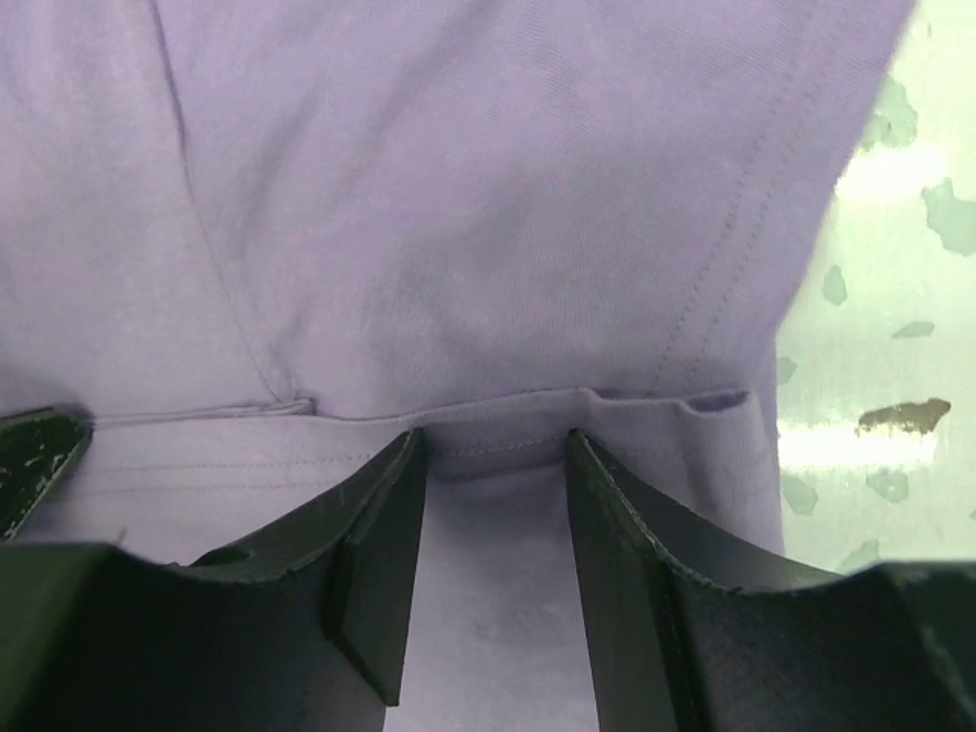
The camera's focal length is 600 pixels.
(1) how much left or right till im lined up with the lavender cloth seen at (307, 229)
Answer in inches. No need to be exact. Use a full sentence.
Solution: The TCP must translate sideways to align with the lavender cloth seen at (307, 229), by 2 inches to the left.
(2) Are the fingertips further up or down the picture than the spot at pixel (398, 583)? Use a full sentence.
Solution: In the picture, the fingertips appear further up.
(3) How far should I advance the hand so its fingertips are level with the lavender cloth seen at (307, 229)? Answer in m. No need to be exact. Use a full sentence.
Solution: Looking down the gripper's axis, the fingertips are behind the lavender cloth seen at (307, 229) by 0.04 metres.
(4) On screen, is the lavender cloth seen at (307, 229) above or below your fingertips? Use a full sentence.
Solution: In the 2D image, the lavender cloth seen at (307, 229) is above the fingertips.
